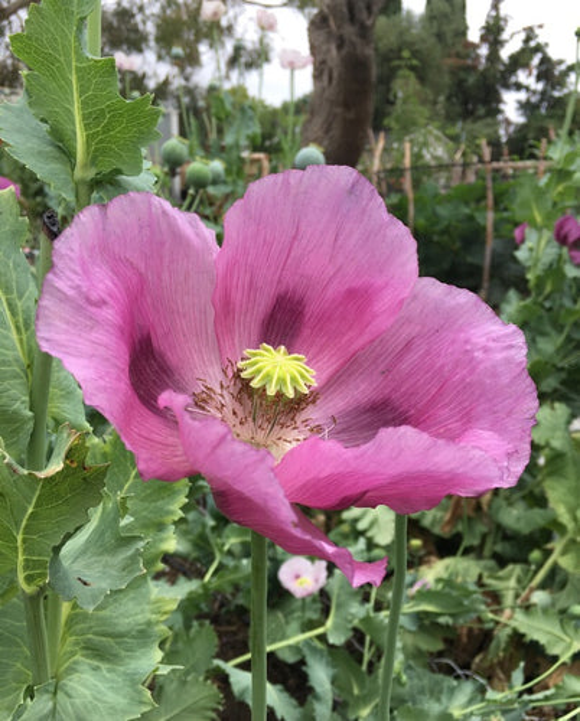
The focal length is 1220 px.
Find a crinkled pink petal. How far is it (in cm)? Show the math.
Location: (133, 317)
Edge pixels: (121, 196), (150, 476)
Size in the image = sqrt((150 - 121)^2 + (476 - 196)^2) = 281 px
Physical size: about 5.9 cm
Distance = focal length * physical size / size in the image = 1220 * 5.9 / 281 = 25.6 cm
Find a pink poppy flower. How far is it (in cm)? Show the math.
Location: (341, 335)
Edge pixels: (55, 270), (527, 443)
Size in the image = sqrt((527 - 55)^2 + (443 - 270)^2) = 503 px
Physical size: about 11.3 cm
Distance = focal length * physical size / size in the image = 1220 * 11.3 / 503 = 27.4 cm
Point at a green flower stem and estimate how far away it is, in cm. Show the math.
Location: (41, 378)
Edge pixels: (35, 467), (44, 234)
Size in the image = sqrt((44 - 35)^2 + (467 - 234)^2) = 233 px
Physical size: about 5.2 cm
Distance = focal length * physical size / size in the image = 1220 * 5.2 / 233 = 27.2 cm
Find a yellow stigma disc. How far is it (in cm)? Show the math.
Location: (277, 371)
Edge pixels: (240, 361), (315, 382)
Size in the image = sqrt((315 - 240)^2 + (382 - 361)^2) = 78 px
Physical size: about 1.8 cm
Distance = focal length * physical size / size in the image = 1220 * 1.8 / 78 = 28.2 cm
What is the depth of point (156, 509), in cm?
35.6
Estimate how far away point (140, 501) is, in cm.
35.6
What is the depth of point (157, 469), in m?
0.241
